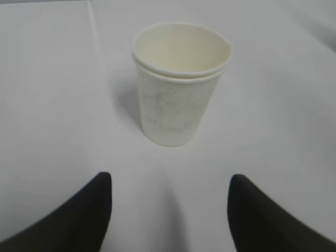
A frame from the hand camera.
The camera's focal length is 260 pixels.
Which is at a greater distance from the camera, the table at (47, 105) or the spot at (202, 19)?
The spot at (202, 19)
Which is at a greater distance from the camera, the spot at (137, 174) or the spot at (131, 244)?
The spot at (137, 174)
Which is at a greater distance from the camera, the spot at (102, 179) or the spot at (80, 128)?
The spot at (80, 128)
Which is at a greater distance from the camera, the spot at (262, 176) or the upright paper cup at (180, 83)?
The spot at (262, 176)
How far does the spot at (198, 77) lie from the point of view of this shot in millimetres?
162mm
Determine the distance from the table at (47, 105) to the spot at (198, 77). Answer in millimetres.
157mm
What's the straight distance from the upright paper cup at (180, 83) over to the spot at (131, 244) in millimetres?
106mm
